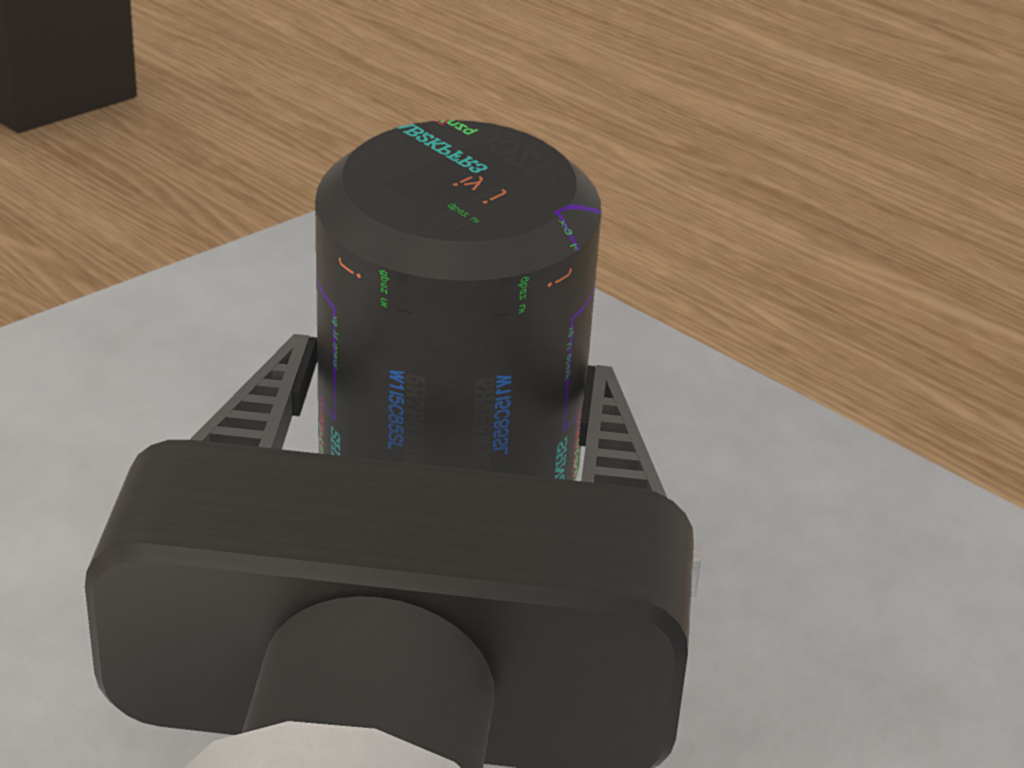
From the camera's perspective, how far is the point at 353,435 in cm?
46.1

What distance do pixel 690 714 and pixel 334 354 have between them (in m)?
0.161

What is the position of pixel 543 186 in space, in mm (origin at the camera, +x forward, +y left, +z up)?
(445, -7, 44)

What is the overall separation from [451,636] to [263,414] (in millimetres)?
95

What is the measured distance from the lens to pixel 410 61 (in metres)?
3.174

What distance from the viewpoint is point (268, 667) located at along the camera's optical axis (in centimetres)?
37.3

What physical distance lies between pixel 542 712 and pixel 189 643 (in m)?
0.071

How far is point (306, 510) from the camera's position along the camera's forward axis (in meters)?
0.390

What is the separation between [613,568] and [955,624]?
0.765 feet

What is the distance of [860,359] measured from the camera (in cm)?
242.6

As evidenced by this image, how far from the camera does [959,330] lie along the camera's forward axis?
2496 millimetres

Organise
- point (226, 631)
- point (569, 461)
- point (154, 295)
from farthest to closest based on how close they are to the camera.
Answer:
point (154, 295), point (569, 461), point (226, 631)

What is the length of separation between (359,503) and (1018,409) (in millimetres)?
2047

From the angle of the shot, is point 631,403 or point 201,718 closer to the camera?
point 201,718

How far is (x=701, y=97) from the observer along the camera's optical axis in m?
3.092

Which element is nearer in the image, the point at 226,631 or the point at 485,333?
the point at 226,631

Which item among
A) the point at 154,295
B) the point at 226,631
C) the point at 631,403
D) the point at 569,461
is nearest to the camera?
the point at 226,631

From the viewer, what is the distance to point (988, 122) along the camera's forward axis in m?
3.048

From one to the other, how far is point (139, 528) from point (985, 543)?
0.322m

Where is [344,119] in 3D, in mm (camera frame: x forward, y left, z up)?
(2975, 251, 397)

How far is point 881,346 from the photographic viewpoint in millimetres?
2455

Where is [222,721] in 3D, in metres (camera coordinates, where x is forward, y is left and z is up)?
(0.404, 0.059, -0.069)

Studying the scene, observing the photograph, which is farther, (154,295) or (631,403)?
(154,295)
